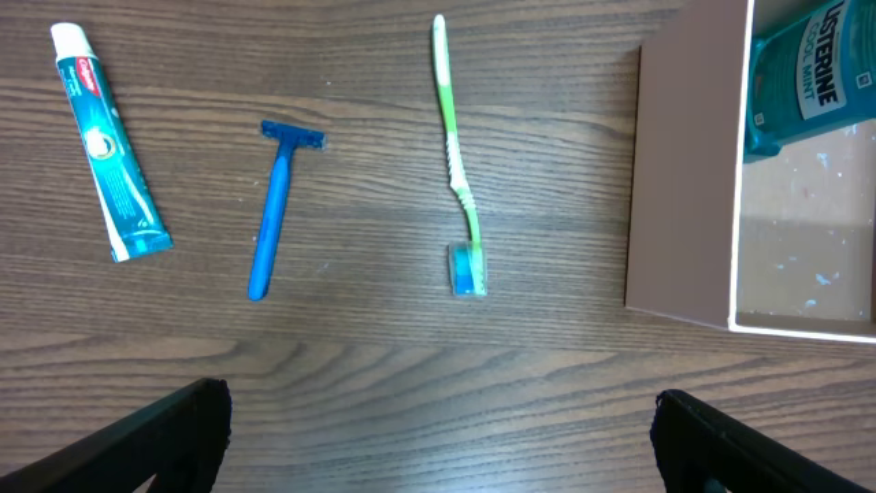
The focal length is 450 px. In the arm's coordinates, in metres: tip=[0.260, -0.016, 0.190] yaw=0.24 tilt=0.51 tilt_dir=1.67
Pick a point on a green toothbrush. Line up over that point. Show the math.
Green toothbrush: at (463, 252)
Spot straight below the gripper: (414, 312)
Offset right in the picture ≈ 0.031 m
Offset up in the picture ≈ 0.040 m
Picture right, in the arm's axes = (cos(yaw), sin(yaw)) = (cos(0.24), sin(0.24)) = (0.971, 0.238)
Picture up, in the arm's axes = (-sin(yaw), cos(yaw)) = (-0.238, 0.971)
Move = offset right × picture right + offset up × picture up = 0.031 × (0.971, 0.238) + 0.040 × (-0.238, 0.971) = (0.021, 0.046) m
New position = tip + move = (0.260, -0.016) + (0.021, 0.046) = (0.281, 0.030) m
Distance to move = √(0.021² + 0.046²) = 0.051 m
Already lined up (within 0.02 m)? 0.051 ≥ 0.02, so no
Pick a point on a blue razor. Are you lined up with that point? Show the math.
Blue razor: at (293, 136)
Spot straight below the gripper: (414, 312)
Offset right in the picture ≈ -0.078 m
Offset up in the picture ≈ 0.111 m
Picture right, in the arm's axes = (cos(yaw), sin(yaw)) = (cos(0.24), sin(0.24)) = (0.971, 0.238)
Picture up, in the arm's axes = (-sin(yaw), cos(yaw)) = (-0.238, 0.971)
Move = offset right × picture right + offset up × picture up = -0.078 × (0.971, 0.238) + 0.111 × (-0.238, 0.971) = (-0.102, 0.089) m
New position = tip + move = (0.260, -0.016) + (-0.102, 0.089) = (0.158, 0.073) m
Distance to move = √((-0.102)² + 0.089²) = 0.135 m
Lined up (within 0.02 m)? 0.135 ≥ 0.02, so no
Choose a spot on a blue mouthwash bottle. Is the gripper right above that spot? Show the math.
Blue mouthwash bottle: at (813, 60)
Spot straight below the gripper: (414, 312)
Offset right in the picture ≈ 0.204 m
Offset up in the picture ≈ 0.140 m
Picture right, in the arm's axes = (cos(yaw), sin(yaw)) = (cos(0.24), sin(0.24)) = (0.971, 0.238)
Picture up, in the arm's axes = (-sin(yaw), cos(yaw)) = (-0.238, 0.971)
Move = offset right × picture right + offset up × picture up = 0.204 × (0.971, 0.238) + 0.140 × (-0.238, 0.971) = (0.165, 0.184) m
New position = tip + move = (0.260, -0.016) + (0.165, 0.184) = (0.425, 0.168) m
Distance to move = √(0.165² + 0.184²) = 0.247 m
Lined up (within 0.02 m)? 0.247 ≥ 0.02, so no
